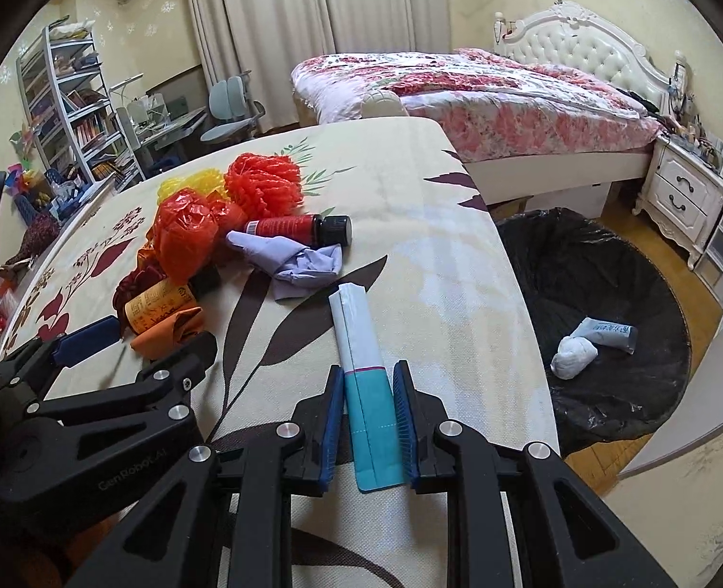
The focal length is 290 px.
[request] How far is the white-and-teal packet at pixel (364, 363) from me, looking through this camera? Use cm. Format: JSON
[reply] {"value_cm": 11.7}
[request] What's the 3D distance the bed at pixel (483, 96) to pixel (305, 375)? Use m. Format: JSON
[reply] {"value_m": 0.803}
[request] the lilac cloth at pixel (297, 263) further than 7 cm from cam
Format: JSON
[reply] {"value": true}
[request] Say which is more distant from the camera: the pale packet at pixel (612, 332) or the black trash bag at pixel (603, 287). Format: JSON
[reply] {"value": "black trash bag"}
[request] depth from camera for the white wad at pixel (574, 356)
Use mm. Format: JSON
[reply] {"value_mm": 246}
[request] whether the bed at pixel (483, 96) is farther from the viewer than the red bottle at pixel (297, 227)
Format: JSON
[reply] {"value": true}
